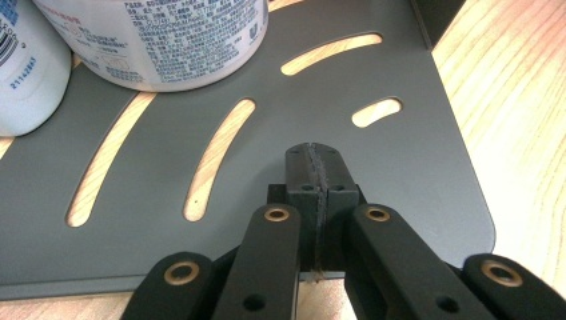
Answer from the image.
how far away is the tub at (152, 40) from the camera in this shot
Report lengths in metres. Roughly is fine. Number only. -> 0.10
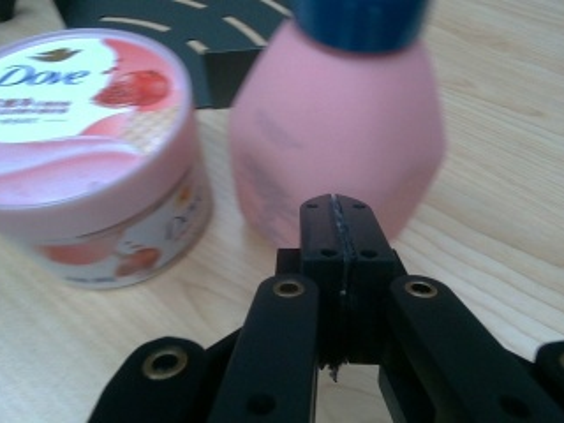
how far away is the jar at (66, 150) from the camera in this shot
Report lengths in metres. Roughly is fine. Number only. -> 0.13
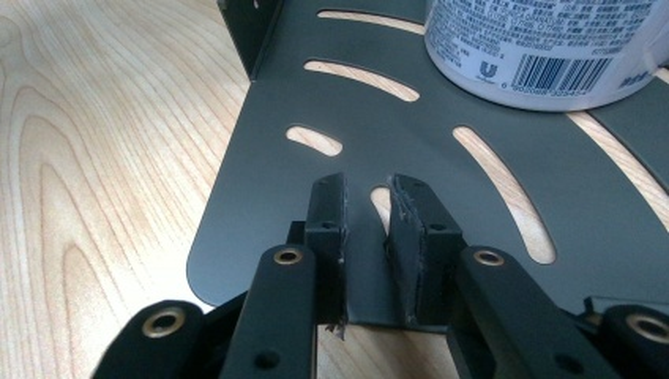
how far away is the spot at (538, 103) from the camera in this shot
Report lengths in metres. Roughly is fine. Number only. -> 0.12
